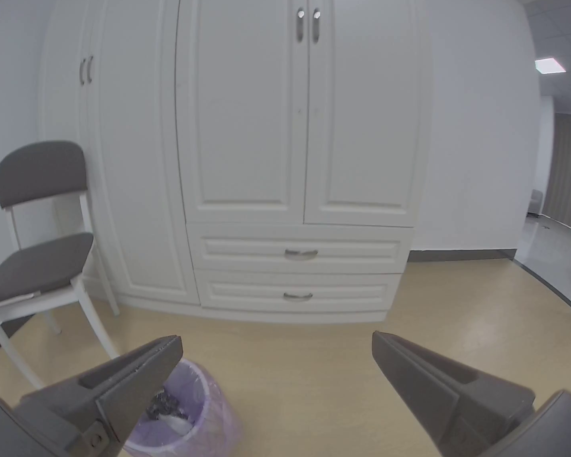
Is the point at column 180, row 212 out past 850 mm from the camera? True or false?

False

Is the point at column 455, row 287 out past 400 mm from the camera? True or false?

True

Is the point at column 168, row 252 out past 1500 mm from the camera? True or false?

False

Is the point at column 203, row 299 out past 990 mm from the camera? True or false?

False

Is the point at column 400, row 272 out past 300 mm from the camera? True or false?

True

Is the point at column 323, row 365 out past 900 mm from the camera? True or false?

False

